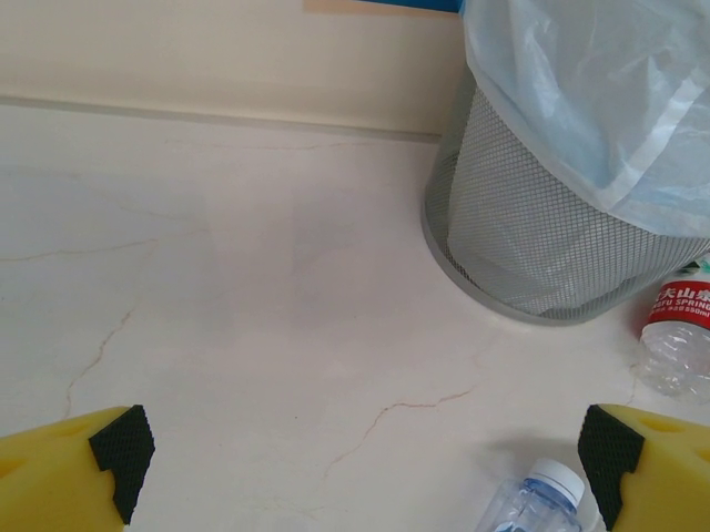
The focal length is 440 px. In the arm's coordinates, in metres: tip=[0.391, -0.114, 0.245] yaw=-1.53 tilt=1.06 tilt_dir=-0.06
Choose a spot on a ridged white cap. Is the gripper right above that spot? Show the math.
Ridged white cap: at (548, 471)
Spot straight below the gripper: (304, 518)
Error right in the picture ≈ 0.152 m
Error up in the picture ≈ 0.024 m
Picture right, in the arm's axes = (cos(yaw), sin(yaw)) = (cos(-1.53), sin(-1.53)) = (0.041, -0.999)
Picture up, in the arm's axes = (-sin(yaw), cos(yaw)) = (0.999, 0.041)
Move = error right * picture right + error up * picture up = 0.152 * (0.041, -0.999) + 0.024 * (0.999, 0.041) = (0.030, -0.151) m
Target = tip + move = (0.391, -0.114) + (0.030, -0.151) = (0.421, -0.265) m
Distance to move = sqrt(0.030^2 + (-0.151)^2) = 0.154 m
Lined up (within 0.02 m)? 0.154 >= 0.02, so no
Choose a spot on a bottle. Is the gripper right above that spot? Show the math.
Bottle: at (540, 503)
Spot straight below the gripper: (304, 518)
Error right in the picture ≈ 0.155 m
Error up in the picture ≈ 0.008 m
Picture right, in the arm's axes = (cos(yaw), sin(yaw)) = (cos(-1.53), sin(-1.53)) = (0.041, -0.999)
Picture up, in the arm's axes = (-sin(yaw), cos(yaw)) = (0.999, 0.041)
Move = error right * picture right + error up * picture up = 0.155 * (0.041, -0.999) + 0.008 * (0.999, 0.041) = (0.014, -0.155) m
Target = tip + move = (0.391, -0.114) + (0.014, -0.155) = (0.405, -0.269) m
Distance to move = sqrt(0.014^2 + (-0.155)^2) = 0.156 m
Lined up (within 0.02 m)? 0.156 >= 0.02, so no
